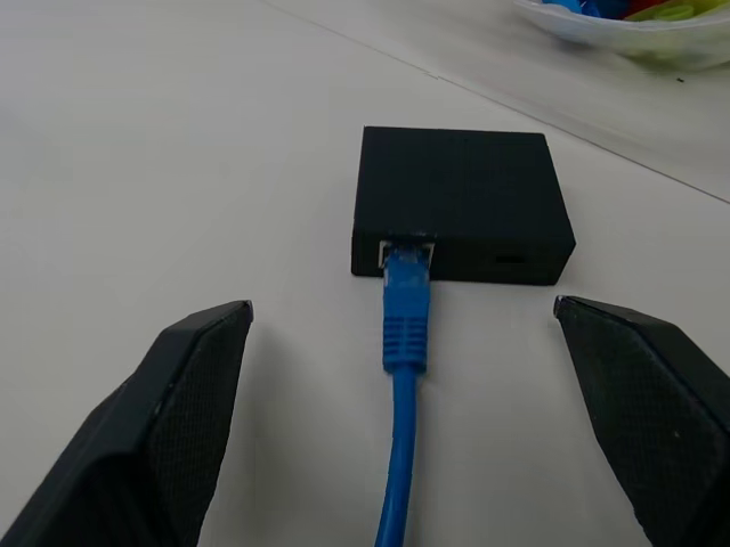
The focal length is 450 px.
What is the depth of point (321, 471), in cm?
9.1
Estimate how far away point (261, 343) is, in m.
0.110
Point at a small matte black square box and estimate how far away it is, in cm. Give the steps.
Pixel: (477, 194)
Endpoints: (356, 200), (564, 210)
Apparent span = √((564 − 356)² + (210 − 200)²) = 208 px
Actual span ≈ 5.4 cm
Depth = focal length × actual span / apparent span = 450 × 5.4 / 208 = 11.7 cm
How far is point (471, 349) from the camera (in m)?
0.109
